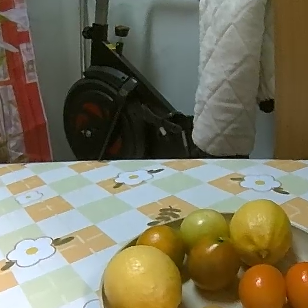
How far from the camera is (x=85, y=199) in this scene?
1.576 ft

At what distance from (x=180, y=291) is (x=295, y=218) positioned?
8.08 inches

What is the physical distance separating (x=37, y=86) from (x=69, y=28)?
56.5 cm

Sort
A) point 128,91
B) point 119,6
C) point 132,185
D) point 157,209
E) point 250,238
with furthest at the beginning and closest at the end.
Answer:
point 119,6 → point 128,91 → point 132,185 → point 157,209 → point 250,238

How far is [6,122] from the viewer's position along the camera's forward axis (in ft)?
3.88

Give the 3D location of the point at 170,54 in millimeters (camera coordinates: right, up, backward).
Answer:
(70, 432, -1526)

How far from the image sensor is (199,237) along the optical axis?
11.89 inches

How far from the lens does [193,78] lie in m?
1.49

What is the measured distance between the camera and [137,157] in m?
1.42

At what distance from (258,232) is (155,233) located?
8.6 centimetres

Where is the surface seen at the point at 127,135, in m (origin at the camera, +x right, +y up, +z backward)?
(-0.102, 0.071, -1.410)

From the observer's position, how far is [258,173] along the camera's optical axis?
0.51 m

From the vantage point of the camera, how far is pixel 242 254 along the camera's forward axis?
11.17 inches

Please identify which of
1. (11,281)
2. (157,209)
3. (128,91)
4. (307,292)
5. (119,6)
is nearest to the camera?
(307,292)

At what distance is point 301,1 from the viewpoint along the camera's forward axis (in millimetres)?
586

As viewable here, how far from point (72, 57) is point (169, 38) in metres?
0.50

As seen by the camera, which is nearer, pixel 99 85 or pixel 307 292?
pixel 307 292

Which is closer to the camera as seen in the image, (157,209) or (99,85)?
(157,209)

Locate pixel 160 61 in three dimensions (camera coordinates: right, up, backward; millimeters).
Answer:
(30, 408, -1565)

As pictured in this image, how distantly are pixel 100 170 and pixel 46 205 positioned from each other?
0.401ft

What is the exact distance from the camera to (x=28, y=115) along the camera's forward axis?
4.074 ft

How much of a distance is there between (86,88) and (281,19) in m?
0.97
